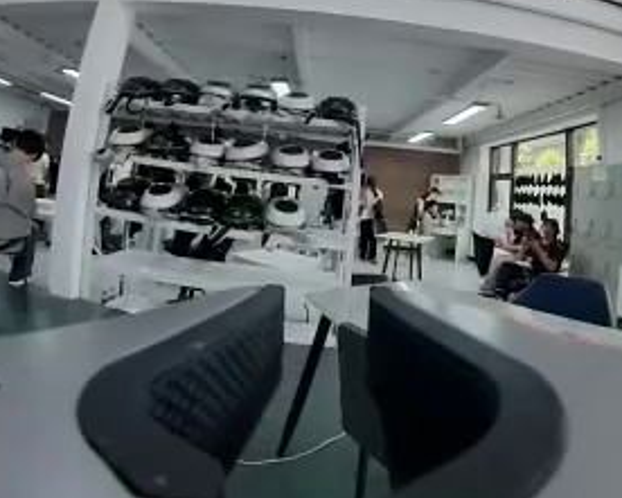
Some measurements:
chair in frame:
1
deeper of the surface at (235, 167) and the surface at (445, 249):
The surface at (445, 249)
